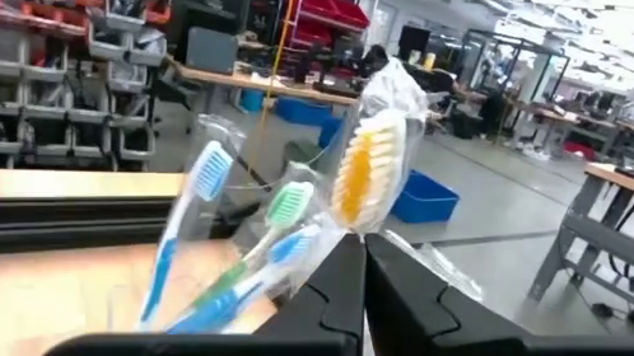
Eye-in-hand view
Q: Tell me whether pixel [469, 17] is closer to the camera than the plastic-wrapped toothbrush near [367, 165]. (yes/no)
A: No.
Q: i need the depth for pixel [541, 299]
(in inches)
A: 92.6 inches.
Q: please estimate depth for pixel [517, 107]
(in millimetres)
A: 5695 millimetres.
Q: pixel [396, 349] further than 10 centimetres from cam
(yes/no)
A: No.
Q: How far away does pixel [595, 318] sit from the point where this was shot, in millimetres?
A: 2299 millimetres.
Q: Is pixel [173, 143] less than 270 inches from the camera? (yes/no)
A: Yes.
